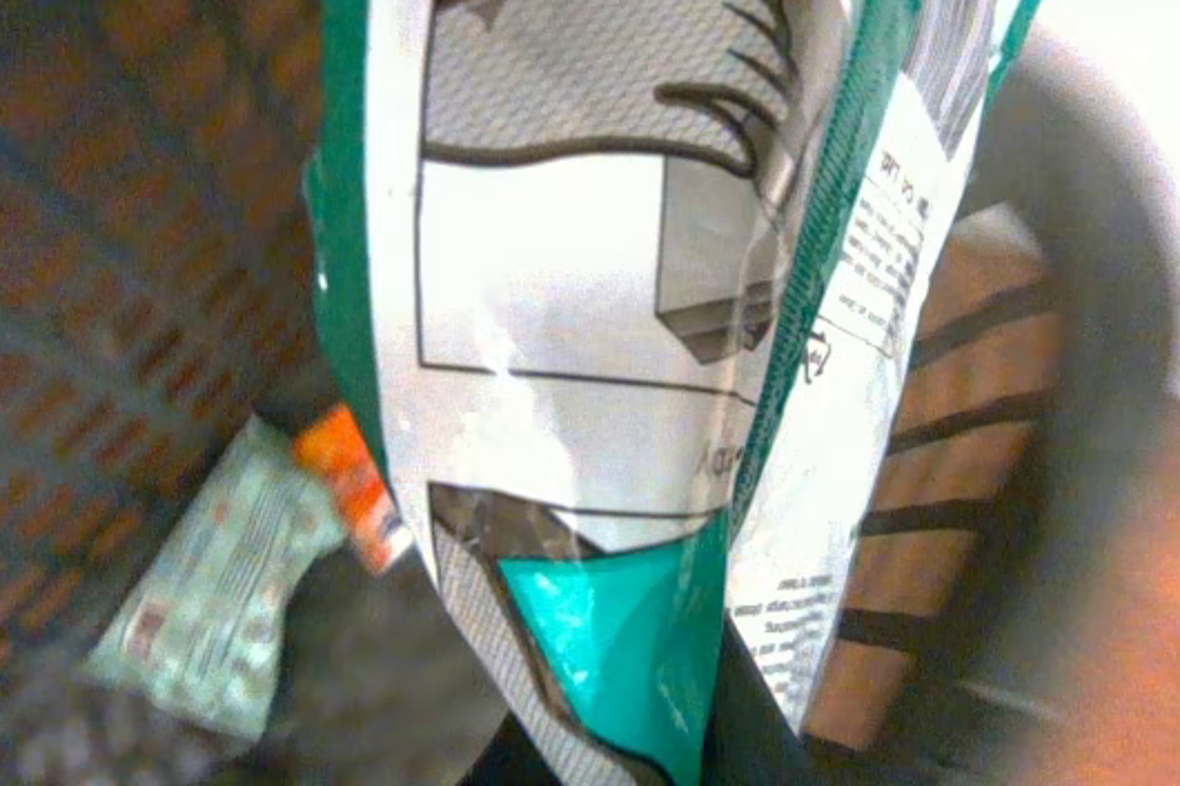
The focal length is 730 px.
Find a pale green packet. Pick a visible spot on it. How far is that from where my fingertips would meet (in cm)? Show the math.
Where the fingertips would meet: at (646, 642), depth: about 9.5 cm
Pale green packet: at (188, 649), depth: about 30.7 cm
Ahead = object depth - fingertip depth = 30.7 - 9.5 = 21.2 cm
Right of the fingertips: about -19.9 cm
Down from the fingertips: about 7.9 cm
Straight-line distance = sqrt(ahead^2 + right^2 + down^2) = sqrt(21.2^2 + (-19.9)^2 + 7.9^2) = 30.1 cm
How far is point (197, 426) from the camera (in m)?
0.319
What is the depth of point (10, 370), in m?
0.222
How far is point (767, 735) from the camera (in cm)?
6.4
